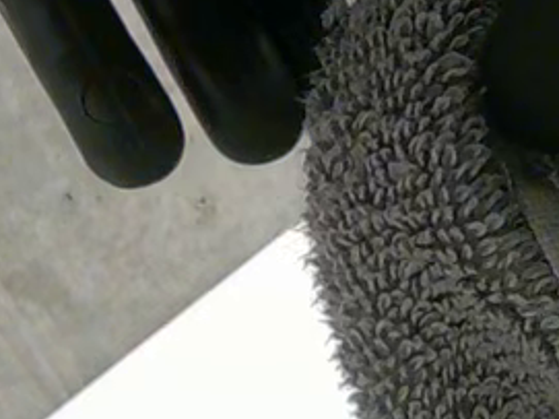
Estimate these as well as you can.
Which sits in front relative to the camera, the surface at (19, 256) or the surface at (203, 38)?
surface at (203, 38)
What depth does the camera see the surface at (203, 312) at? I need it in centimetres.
77.1
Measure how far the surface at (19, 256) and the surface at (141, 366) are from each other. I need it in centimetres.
14.3
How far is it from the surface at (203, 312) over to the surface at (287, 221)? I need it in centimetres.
16.0
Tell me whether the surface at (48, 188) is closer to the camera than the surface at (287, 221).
yep
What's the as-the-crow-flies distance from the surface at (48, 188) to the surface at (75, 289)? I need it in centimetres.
9.5
